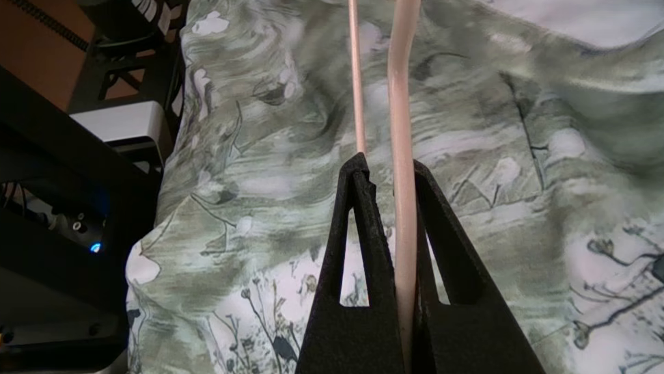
> How far apart are the spot at pixel (210, 89) and the spot at pixel (33, 297) in real space, point to point?
A. 5.5 in B. 3.4 in C. 8.8 in
C
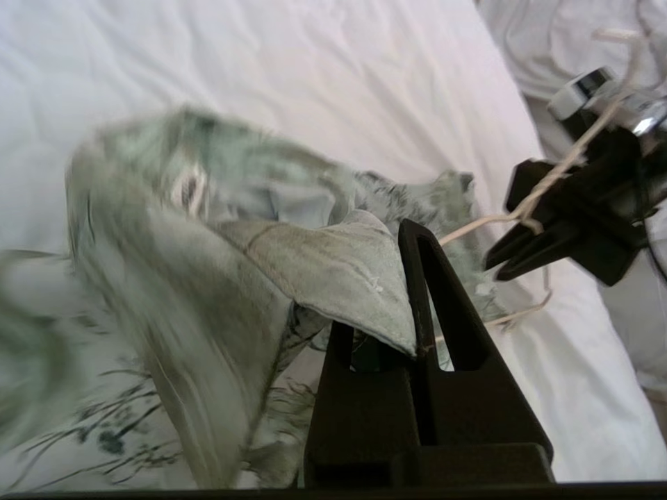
> How far apart are the spot at pixel (494, 308) and the spot at pixel (80, 119) in real space, point to point?
A. 15.4 in B. 31.8 in
A
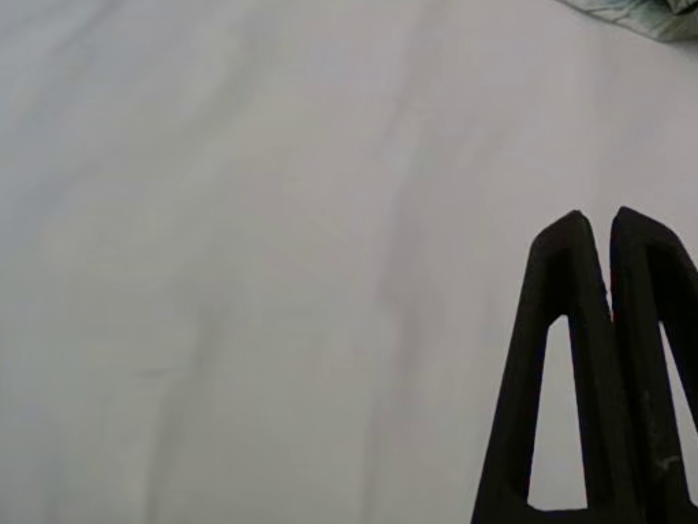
> How far apart are the spot at pixel (284, 342) and the spot at pixel (160, 246) in real space, point to point?
A. 1.3 in B. 0.8 in C. 2.2 in D. 3.7 in
C
